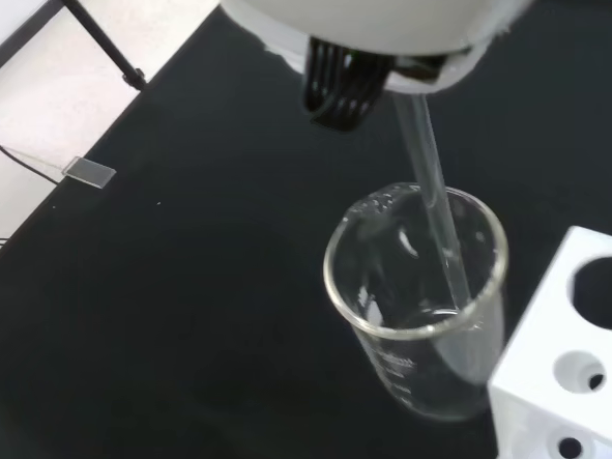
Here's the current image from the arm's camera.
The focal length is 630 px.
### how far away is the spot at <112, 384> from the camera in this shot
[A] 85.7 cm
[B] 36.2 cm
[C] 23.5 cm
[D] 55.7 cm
[B]

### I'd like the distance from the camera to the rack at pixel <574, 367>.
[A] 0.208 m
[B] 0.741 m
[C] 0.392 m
[A]

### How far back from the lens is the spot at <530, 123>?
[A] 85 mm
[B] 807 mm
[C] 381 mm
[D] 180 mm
[C]

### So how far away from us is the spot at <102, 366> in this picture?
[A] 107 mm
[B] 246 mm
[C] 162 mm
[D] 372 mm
[D]

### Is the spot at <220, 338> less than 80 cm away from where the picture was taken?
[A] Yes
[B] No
[A]

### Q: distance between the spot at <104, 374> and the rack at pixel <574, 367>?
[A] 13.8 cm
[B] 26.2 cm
[B]

